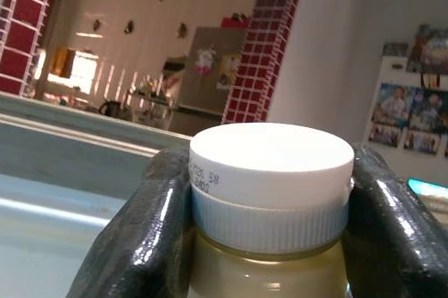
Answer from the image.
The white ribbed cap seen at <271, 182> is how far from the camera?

Somewhere near 6.4 cm.

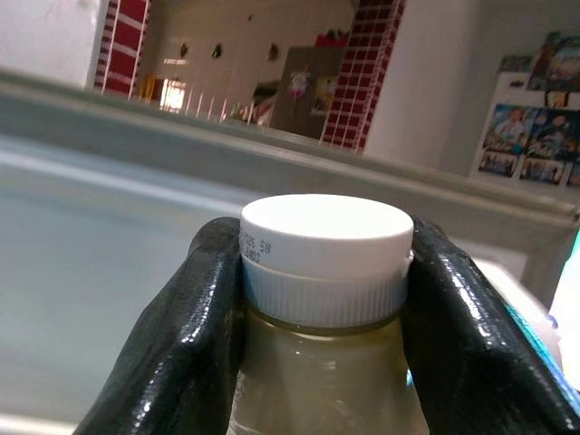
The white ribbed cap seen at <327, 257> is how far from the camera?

Somewhere near 6.3 cm.

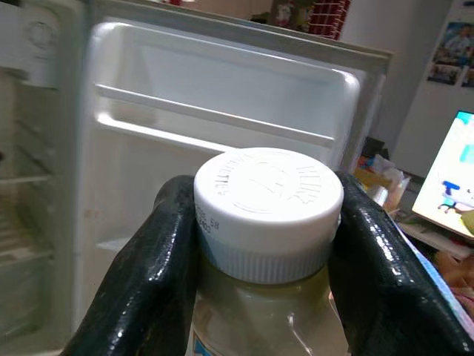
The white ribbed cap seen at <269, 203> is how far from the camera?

Somewhere near 6.6 cm.

